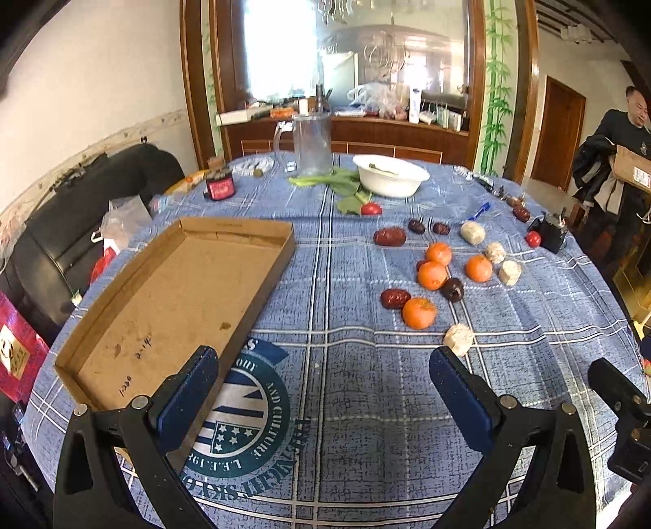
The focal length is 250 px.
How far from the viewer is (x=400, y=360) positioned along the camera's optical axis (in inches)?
8.15

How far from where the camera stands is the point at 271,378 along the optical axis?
0.648ft

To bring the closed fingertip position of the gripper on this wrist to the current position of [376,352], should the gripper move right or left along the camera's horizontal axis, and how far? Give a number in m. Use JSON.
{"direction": "right", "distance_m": 0.048}

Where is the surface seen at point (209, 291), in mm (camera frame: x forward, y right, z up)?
(274, -136, -21)

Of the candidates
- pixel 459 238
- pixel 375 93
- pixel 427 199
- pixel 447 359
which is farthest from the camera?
pixel 375 93

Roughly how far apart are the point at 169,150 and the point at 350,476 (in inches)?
68.97

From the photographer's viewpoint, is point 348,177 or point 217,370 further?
point 348,177

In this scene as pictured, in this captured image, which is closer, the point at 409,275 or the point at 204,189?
the point at 409,275

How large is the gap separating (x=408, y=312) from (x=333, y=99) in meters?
1.22

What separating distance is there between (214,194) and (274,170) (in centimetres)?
18.1

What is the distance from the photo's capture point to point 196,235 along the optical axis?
0.36 m

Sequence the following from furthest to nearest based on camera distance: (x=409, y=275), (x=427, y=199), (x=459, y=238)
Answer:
(x=427, y=199) → (x=459, y=238) → (x=409, y=275)

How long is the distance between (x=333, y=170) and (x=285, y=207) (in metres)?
0.17

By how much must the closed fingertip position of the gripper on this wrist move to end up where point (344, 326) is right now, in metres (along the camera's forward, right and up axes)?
(0.105, 0.019, -0.016)

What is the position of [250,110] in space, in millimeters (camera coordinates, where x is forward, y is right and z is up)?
(973, -354, 779)

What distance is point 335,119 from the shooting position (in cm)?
89.1

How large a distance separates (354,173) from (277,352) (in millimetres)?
411

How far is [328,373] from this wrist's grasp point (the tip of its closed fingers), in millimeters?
85

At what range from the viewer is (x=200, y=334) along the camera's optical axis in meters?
0.23

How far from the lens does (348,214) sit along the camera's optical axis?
385 mm

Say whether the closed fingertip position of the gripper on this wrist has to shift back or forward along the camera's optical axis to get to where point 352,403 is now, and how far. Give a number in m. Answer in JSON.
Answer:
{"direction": "forward", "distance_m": 0.046}

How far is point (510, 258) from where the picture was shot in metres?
0.31

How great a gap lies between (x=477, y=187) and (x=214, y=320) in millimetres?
613

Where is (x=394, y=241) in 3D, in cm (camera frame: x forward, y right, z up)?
(32.6, 9.5, 4.4)

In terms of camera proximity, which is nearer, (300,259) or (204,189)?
(300,259)

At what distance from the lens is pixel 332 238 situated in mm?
350

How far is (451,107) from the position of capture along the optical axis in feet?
2.75
